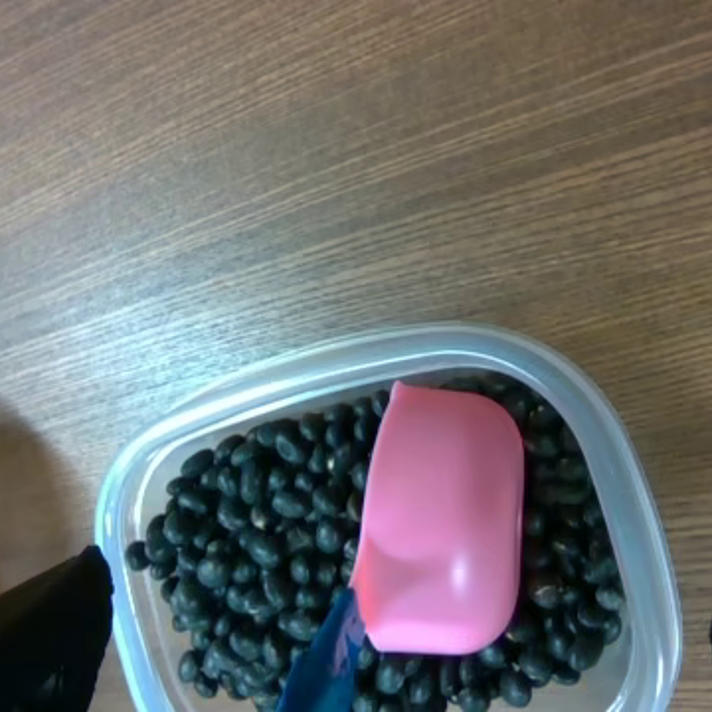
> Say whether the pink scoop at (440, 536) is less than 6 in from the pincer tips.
yes
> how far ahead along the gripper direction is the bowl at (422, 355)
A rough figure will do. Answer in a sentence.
Measured along the approach axis, the fingertips are short of the bowl at (422, 355) by 7 cm.
